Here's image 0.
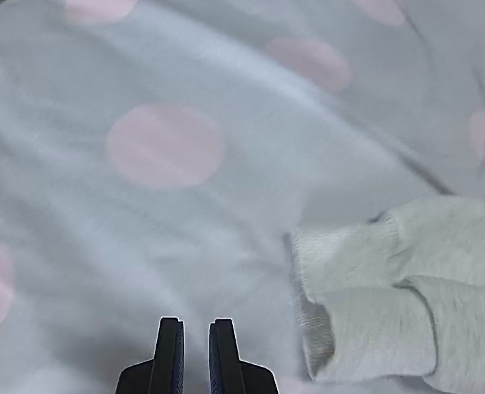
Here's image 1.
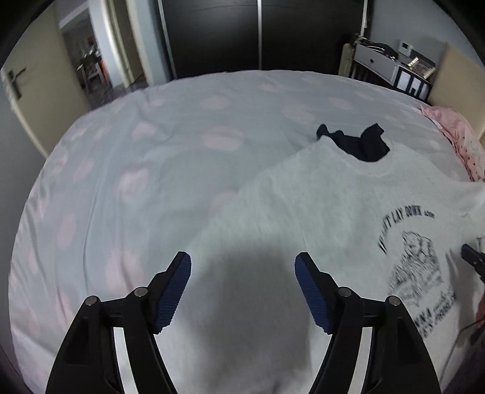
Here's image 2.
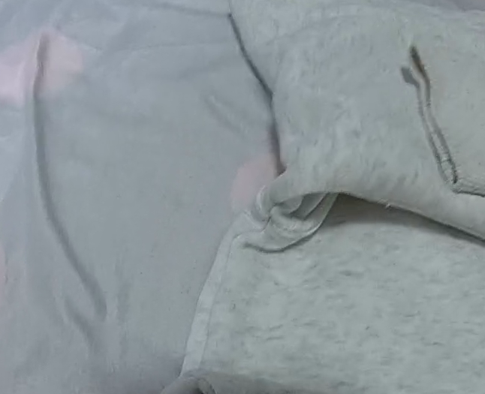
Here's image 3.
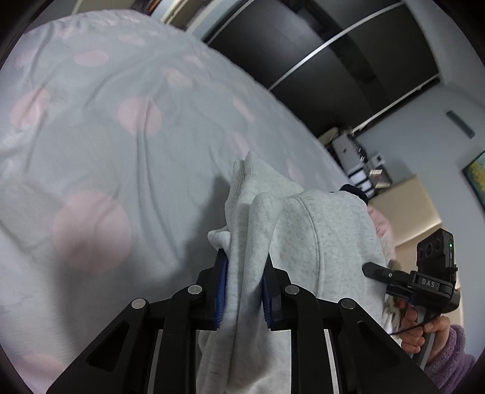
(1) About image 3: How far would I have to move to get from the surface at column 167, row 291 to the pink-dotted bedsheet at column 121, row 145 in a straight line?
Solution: approximately 156 millimeters
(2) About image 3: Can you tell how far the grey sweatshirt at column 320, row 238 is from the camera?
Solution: approximately 139 millimeters
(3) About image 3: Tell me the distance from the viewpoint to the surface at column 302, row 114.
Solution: approximately 1609 millimeters
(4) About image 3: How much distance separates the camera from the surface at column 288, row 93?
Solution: approximately 1474 millimeters
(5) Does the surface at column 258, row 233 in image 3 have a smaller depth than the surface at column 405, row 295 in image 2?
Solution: yes
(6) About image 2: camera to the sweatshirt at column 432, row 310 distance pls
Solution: approximately 173 millimeters
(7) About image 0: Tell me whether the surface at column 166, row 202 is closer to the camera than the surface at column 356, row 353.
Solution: no
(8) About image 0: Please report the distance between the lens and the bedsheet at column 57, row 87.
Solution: approximately 263 millimeters
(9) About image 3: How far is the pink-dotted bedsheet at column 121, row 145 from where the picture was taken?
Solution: approximately 165 millimeters
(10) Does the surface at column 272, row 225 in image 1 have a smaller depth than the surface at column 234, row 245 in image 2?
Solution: no
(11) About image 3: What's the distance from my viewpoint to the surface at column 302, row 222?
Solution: approximately 141 millimeters
